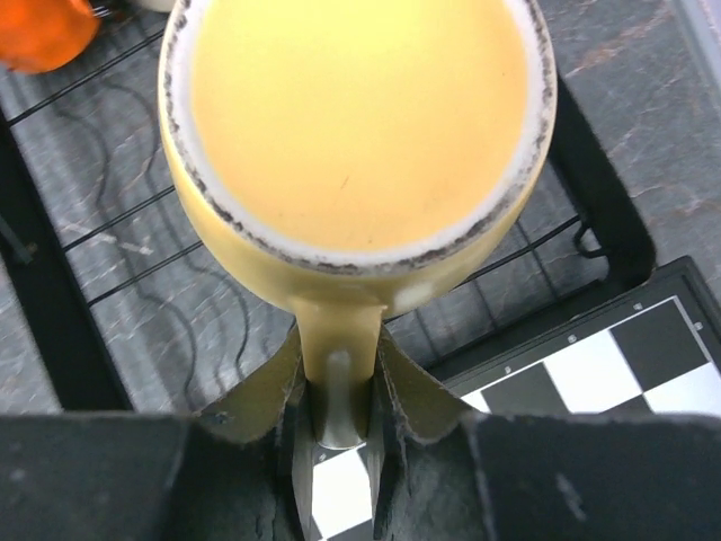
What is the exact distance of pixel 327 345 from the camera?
0.291 feet

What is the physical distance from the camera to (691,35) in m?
0.283

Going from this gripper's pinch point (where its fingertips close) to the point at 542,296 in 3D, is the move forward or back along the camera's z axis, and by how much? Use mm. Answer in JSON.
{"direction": "forward", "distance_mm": 114}

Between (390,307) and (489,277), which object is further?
(489,277)

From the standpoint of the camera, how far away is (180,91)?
0.069 meters

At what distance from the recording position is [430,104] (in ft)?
0.232

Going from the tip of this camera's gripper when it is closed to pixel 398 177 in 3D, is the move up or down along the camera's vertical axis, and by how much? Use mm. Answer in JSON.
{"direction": "up", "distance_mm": 30}

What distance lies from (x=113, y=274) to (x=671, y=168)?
345mm

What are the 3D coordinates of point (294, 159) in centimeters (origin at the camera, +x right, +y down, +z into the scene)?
(-0.9, -1.6, 6.9)

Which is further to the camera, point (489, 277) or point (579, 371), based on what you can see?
point (489, 277)

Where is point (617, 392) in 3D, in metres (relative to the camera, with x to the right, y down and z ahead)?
(0.127, 0.060, 0.243)

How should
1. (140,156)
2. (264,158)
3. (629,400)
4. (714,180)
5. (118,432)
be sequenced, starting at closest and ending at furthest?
(118,432) < (264,158) < (629,400) < (714,180) < (140,156)

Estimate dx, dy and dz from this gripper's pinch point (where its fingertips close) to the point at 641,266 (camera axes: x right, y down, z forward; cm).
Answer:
(13.4, -1.9, 7.5)

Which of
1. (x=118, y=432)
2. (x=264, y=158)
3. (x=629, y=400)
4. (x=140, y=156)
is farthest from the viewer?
(x=140, y=156)

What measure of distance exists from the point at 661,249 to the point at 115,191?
0.336m

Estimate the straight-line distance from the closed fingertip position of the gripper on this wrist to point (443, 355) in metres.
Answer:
0.131

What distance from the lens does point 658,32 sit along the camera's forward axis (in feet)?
0.933

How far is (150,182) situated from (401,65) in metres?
0.281

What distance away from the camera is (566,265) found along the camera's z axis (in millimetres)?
263

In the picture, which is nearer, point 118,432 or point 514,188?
point 118,432

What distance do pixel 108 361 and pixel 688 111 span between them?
36.3 cm

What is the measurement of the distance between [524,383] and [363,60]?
0.213 m

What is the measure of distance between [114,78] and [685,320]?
1.197 feet

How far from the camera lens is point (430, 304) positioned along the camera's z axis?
0.880ft

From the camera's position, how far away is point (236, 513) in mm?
48

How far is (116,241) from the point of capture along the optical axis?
1.024 feet

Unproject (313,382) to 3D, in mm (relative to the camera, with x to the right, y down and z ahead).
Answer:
(-10, 23, 99)
